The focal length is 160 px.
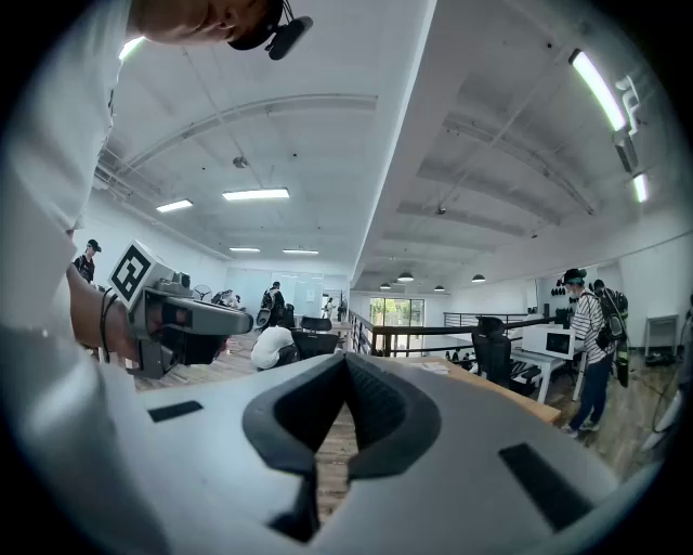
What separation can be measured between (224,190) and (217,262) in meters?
3.881

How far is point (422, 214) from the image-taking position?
3.839 meters

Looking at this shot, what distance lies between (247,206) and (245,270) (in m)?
3.021

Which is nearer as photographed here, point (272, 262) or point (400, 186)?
point (400, 186)

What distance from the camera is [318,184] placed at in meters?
3.235

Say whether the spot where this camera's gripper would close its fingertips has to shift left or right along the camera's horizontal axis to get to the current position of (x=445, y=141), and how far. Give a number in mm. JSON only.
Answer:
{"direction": "right", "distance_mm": 1522}

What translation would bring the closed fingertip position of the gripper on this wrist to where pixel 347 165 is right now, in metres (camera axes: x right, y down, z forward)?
(0.043, -2.049, 2.570)

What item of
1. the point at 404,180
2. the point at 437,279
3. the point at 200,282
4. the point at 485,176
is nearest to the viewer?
the point at 404,180

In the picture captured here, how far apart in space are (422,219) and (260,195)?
402.0cm

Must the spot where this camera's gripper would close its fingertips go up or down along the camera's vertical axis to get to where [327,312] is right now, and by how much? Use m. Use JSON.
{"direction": "down", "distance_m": 1.344}

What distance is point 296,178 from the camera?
303.8cm

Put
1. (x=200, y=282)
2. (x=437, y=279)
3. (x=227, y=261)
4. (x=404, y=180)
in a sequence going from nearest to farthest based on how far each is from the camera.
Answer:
(x=404, y=180)
(x=200, y=282)
(x=227, y=261)
(x=437, y=279)

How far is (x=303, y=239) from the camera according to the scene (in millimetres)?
5894

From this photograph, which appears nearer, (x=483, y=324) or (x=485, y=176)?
(x=483, y=324)

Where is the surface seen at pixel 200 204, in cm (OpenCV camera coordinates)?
(-415.9, -201.6, 359.6)

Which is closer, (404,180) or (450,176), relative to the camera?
(404,180)

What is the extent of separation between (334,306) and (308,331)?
4200mm

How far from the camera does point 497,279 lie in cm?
498.6

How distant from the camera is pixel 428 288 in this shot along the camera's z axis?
275.16 inches

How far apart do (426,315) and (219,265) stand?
9.300 m

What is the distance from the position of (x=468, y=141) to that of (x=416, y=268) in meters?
5.761

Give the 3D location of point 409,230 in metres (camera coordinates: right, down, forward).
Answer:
(2.065, -1.399, 4.922)

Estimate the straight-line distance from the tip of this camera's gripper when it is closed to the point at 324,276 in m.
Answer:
6.186

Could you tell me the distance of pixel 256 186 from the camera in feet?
10.549

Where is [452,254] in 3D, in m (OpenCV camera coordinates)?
(4.301, -0.805, 5.873)

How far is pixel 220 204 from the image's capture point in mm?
3712

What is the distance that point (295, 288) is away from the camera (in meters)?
6.026
